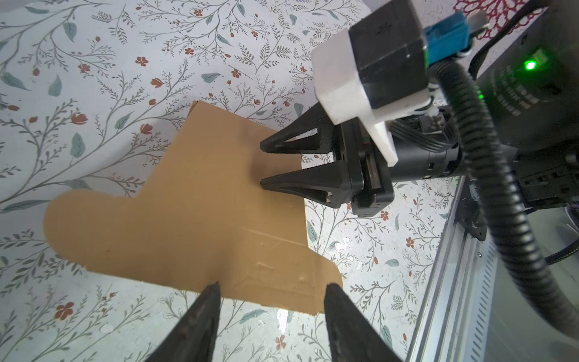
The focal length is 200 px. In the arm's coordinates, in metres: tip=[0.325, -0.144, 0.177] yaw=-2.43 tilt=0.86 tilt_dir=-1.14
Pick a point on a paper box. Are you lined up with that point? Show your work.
Paper box: at (194, 216)
Where the gripper would land if it went straight down: (234, 271)
Offset right in the picture ~ -0.044 m
Offset up in the picture ~ 0.043 m
Picture right, in the arm's axes = (cos(yaw), sin(yaw)) = (cos(-2.43), sin(-2.43)) = (-0.757, -0.653)
Picture up, in the arm's axes = (-sin(yaw), cos(yaw)) = (0.653, -0.757)
Move = offset right * picture right + offset up * picture up = -0.044 * (-0.757, -0.653) + 0.043 * (0.653, -0.757) = (0.061, -0.004) m
Target = tip + move = (0.325, -0.144) + (0.061, -0.004) = (0.386, -0.148) m
Distance to move = sqrt(0.061**2 + (-0.004)**2) = 0.061 m
Lined up (within 0.02 m)? 0.061 >= 0.02, so no
